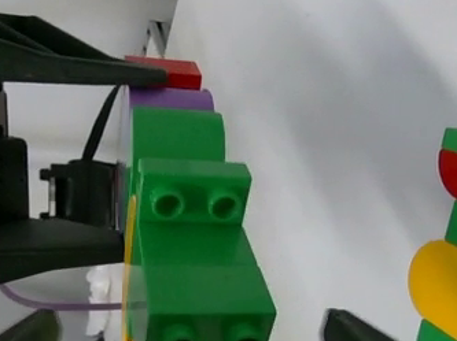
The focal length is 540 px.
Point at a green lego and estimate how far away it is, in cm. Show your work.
Location: (180, 191)
Endpoints: (138, 189), (247, 194)
Size in the image = √((247 - 138)² + (194 - 189)²) = 109 px
Real size ≈ 2.9 cm
Depth = focal length · real size / size in the image = 540 · 2.9 / 109 = 14.4 cm
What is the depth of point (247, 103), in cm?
50.0
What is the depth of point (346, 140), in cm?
35.6
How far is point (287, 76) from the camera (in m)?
0.43
